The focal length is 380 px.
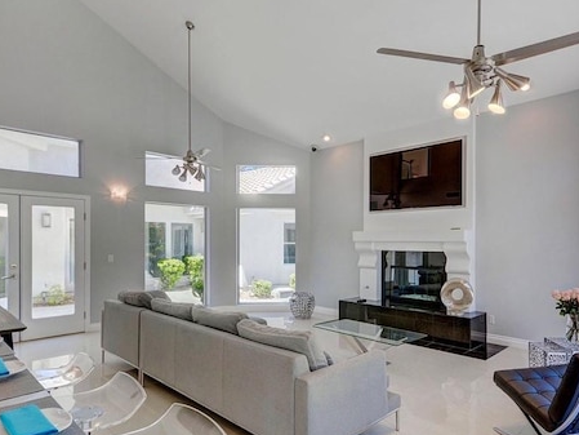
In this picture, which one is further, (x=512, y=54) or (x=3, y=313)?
(x=3, y=313)

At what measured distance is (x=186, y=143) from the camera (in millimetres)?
7261

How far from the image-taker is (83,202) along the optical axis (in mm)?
6172

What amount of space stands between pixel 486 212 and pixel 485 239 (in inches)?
15.2

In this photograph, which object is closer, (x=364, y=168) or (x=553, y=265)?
(x=553, y=265)

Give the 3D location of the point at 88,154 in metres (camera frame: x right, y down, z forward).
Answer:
(-2.99, -0.93, 6.26)

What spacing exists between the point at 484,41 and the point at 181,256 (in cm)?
580

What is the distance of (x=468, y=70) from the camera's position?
2483 millimetres

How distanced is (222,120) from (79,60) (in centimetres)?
240

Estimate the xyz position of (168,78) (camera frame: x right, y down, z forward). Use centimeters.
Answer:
(-203, -238, 705)

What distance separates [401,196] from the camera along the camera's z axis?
5.96 meters

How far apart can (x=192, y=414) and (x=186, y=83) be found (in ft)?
21.2

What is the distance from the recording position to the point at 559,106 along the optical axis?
177 inches

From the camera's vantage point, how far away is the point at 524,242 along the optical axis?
471cm

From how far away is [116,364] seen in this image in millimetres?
4490

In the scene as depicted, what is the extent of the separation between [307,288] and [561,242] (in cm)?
456

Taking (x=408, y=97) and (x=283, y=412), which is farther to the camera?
(x=408, y=97)

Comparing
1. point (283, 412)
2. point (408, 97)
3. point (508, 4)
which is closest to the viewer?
point (283, 412)

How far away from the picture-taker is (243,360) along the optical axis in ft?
8.33

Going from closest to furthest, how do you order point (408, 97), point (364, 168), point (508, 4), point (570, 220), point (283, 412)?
point (283, 412), point (508, 4), point (570, 220), point (408, 97), point (364, 168)

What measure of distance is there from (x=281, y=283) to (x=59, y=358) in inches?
155

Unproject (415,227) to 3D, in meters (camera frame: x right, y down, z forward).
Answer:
(2.00, 0.17, 5.78)

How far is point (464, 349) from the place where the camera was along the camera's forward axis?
4.55 m
